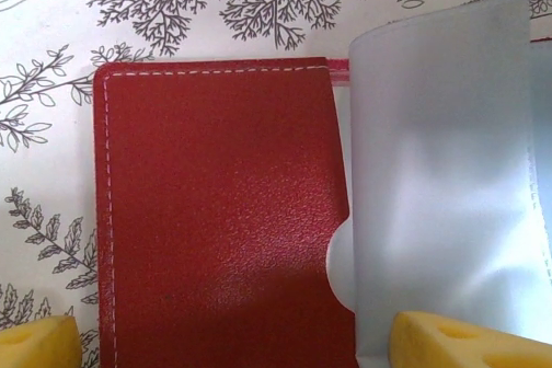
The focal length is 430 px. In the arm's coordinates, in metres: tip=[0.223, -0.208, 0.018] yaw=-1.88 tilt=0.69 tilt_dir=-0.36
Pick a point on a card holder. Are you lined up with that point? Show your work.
Card holder: pixel (215, 243)
Going straight down, the gripper lands at: (236, 332)
Gap right in the picture ≈ -0.005 m
Gap up in the picture ≈ 0.019 m
Picture right, in the arm's axes = (cos(yaw), sin(yaw)) = (cos(-1.88), sin(-1.88)) = (-0.304, -0.953)
Picture up, in the arm's axes = (-sin(yaw), cos(yaw)) = (0.953, -0.304)
Move = gap right * picture right + gap up * picture up = -0.005 * (-0.304, -0.953) + 0.019 * (0.953, -0.304) = (0.020, -0.001) m
Goal = tip + move = (0.223, -0.208) + (0.020, -0.001) = (0.243, -0.209) m
Distance to move = sqrt(0.020^2 + (-0.001)^2) = 0.02002 m
Lined up (within 0.02 m)? 0.02002 >= 0.02, so no
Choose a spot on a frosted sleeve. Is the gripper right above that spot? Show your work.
Frosted sleeve: pixel (444, 165)
Going straight down, the gripper lands at: (236, 332)
Gap right in the picture ≈ 0.046 m
Gap up in the picture ≈ 0.035 m
Picture right, in the arm's axes = (cos(yaw), sin(yaw)) = (cos(-1.88), sin(-1.88)) = (-0.304, -0.953)
Picture up, in the arm's axes = (-sin(yaw), cos(yaw)) = (0.953, -0.304)
Move = gap right * picture right + gap up * picture up = 0.046 * (-0.304, -0.953) + 0.035 * (0.953, -0.304) = (0.019, -0.054) m
Goal = tip + move = (0.223, -0.208) + (0.019, -0.054) = (0.242, -0.262) m
Distance to move = sqrt(0.019^2 + (-0.054)^2) = 0.057 m
Lined up (within 0.02 m)? 0.057 >= 0.02, so no
